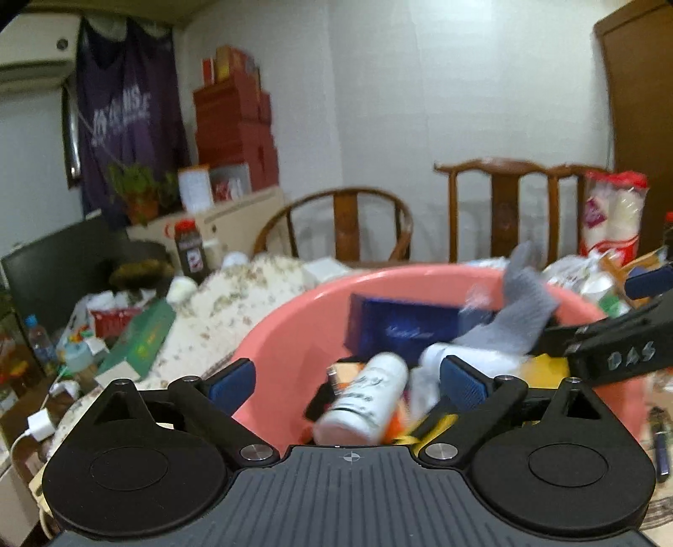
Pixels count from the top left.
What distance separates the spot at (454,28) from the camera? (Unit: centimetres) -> 101.4 centimetres
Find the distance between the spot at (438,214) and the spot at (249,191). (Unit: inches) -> 34.0 inches
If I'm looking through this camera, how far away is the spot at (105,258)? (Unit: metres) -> 0.866 metres
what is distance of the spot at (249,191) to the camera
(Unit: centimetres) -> 125.2 centimetres
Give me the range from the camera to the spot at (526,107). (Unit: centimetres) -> 109.9 centimetres
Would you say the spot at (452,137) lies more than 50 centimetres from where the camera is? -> Yes
